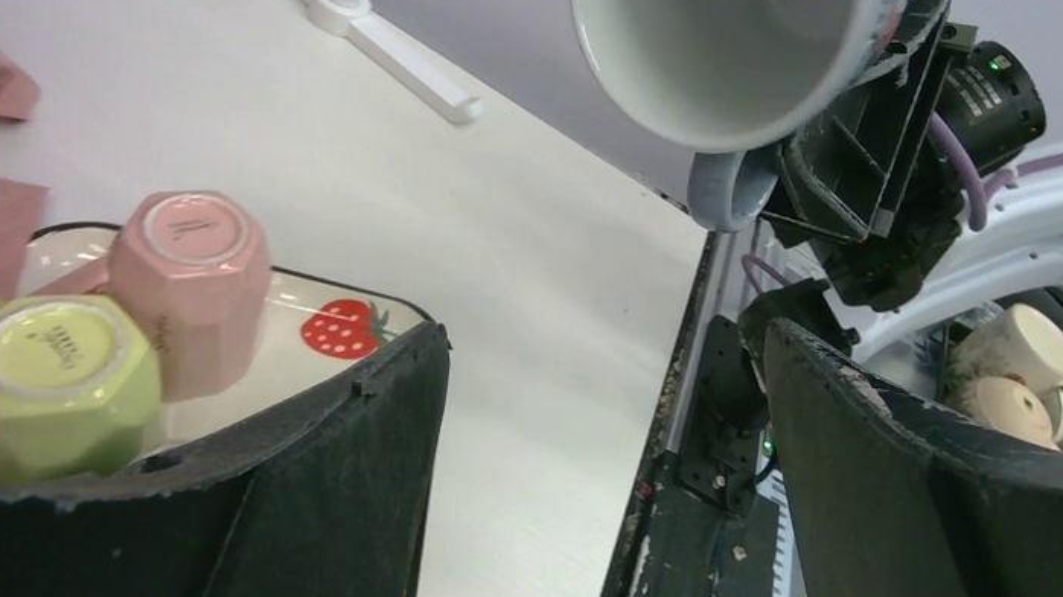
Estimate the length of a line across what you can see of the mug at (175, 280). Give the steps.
Actual size ≈ 9.7 cm
Opposite edges: (119, 233), (255, 346)
Size in the image = sqrt((255 - 119)^2 + (346 - 233)^2) = 177 px
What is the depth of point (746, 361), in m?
0.551
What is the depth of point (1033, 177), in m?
0.409
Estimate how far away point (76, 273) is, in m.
0.383
